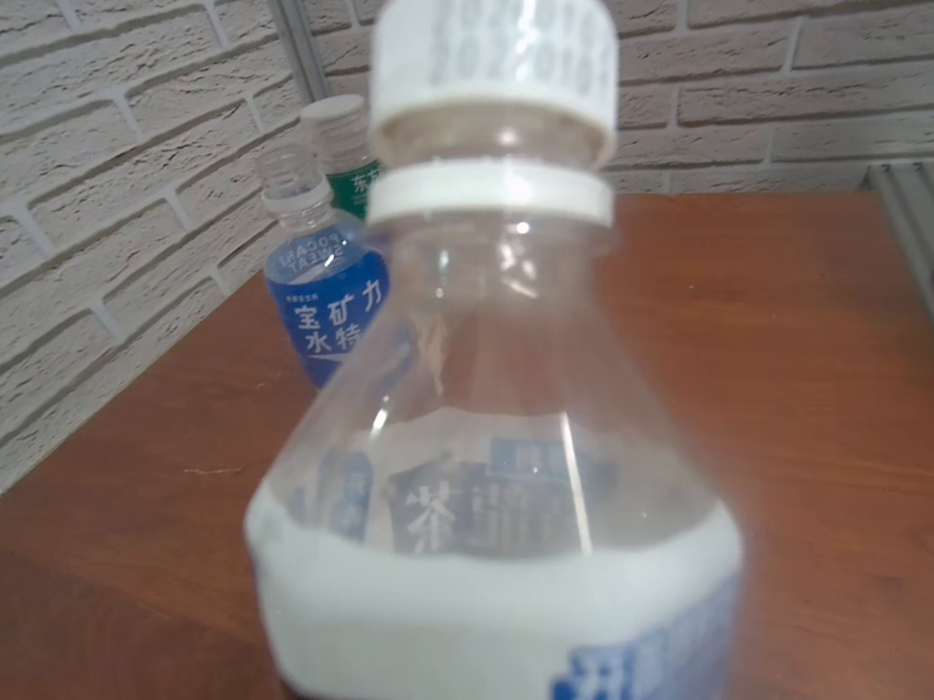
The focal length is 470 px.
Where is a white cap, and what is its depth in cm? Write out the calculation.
Location: (481, 34)
Edge pixels: (372, 55), (617, 70)
Size in pixels = sqrt((617 - 372)^2 + (70 - 55)^2) = 245 px
Actual size ≈ 3.1 cm
Depth = focal length * actual size / size in pixels = 470 * 3.1 / 245 = 5.9 cm
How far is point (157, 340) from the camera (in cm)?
55.4
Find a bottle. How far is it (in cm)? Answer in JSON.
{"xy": [327, 277], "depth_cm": 23.2}
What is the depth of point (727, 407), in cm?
34.5
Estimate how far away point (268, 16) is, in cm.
64.0
